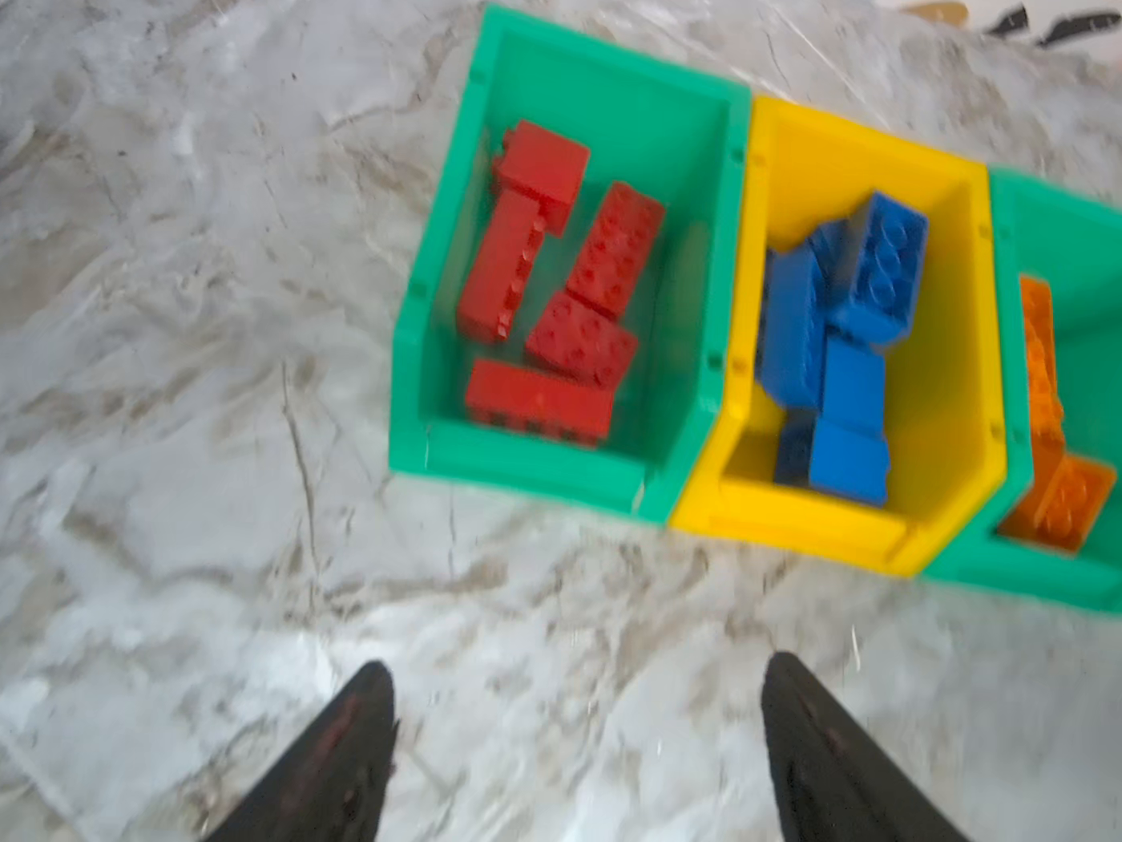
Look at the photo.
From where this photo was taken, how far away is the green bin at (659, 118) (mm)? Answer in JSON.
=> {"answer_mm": 251}
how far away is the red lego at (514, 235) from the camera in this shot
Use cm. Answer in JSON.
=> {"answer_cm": 25}
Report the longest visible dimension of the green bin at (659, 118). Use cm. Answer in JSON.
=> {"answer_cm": 18}
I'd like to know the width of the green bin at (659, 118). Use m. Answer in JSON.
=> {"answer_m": 0.12}
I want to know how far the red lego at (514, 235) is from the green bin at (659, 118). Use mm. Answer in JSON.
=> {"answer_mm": 84}
